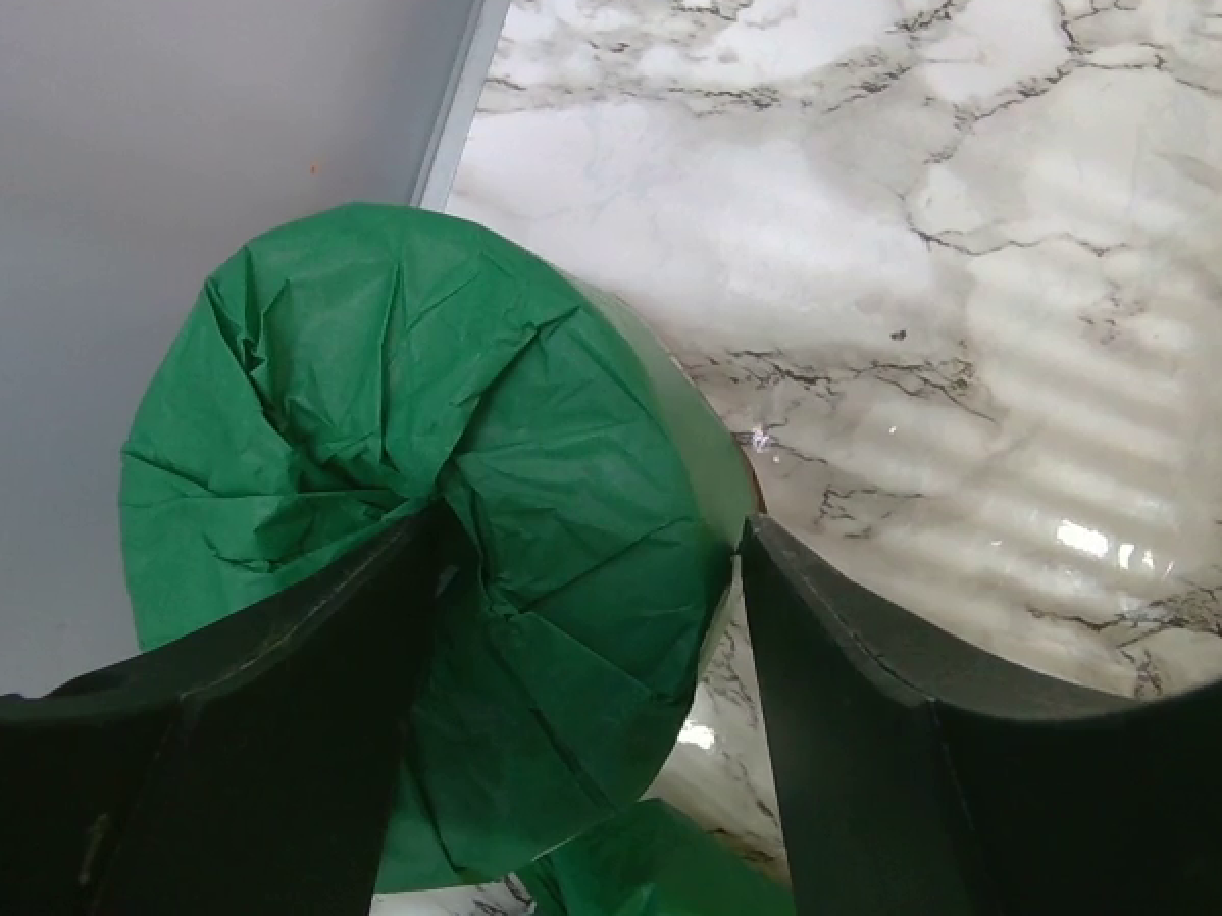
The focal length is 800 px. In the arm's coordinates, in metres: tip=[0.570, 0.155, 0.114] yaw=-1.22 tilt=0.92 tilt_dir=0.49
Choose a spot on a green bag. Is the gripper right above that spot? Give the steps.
Green bag: at (382, 360)
Spot straight below the gripper: (587, 536)
Error right in the image ~ -0.032 m
Error up in the image ~ 0.032 m
Image right, in the arm's axes = (cos(yaw), sin(yaw)) = (cos(-1.22), sin(-1.22)) = (0.344, -0.939)
Image up, in the arm's axes = (-sin(yaw), cos(yaw)) = (0.939, 0.344)
Move = error right * image right + error up * image up = -0.032 * (0.344, -0.939) + 0.032 * (0.939, 0.344) = (0.019, 0.041) m
New position = tip + move = (0.570, 0.155) + (0.019, 0.041) = (0.589, 0.196) m
Length of the move = sqrt(0.019**2 + 0.041**2) = 0.045 m
Lined up (within 0.02 m)? 0.045 >= 0.02, so no
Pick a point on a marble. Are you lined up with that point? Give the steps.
Marble: at (927, 192)
Spot straight below the gripper: (587, 536)
Error right in the image ~ 0.077 m
Error up in the image ~ 0.087 m
Image right, in the arm's axes = (cos(yaw), sin(yaw)) = (cos(-1.22), sin(-1.22)) = (0.344, -0.939)
Image up, in the arm's axes = (-sin(yaw), cos(yaw)) = (0.939, 0.344)
Move = error right * image right + error up * image up = 0.077 * (0.344, -0.939) + 0.087 * (0.939, 0.344) = (0.108, -0.042) m
New position = tip + move = (0.570, 0.155) + (0.108, -0.042) = (0.678, 0.113) m
Length of the move = sqrt(0.108**2 + (-0.042)**2) = 0.116 m
Lined up (within 0.02 m)? 0.116 >= 0.02, so no
